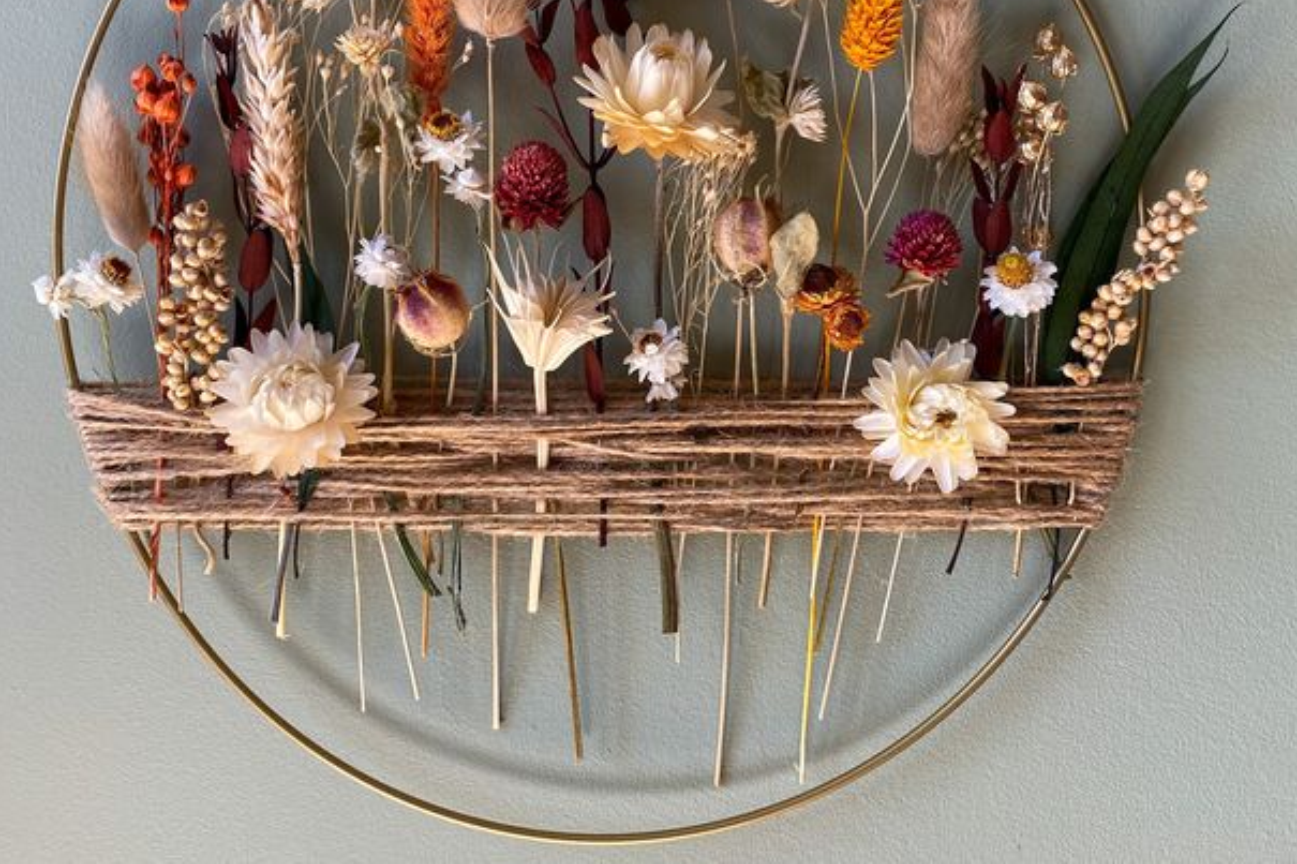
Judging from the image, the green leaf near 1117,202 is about 111 mm long.
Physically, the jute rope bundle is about 273 mm in length.
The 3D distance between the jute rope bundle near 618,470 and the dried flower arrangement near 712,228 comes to 69 mm.
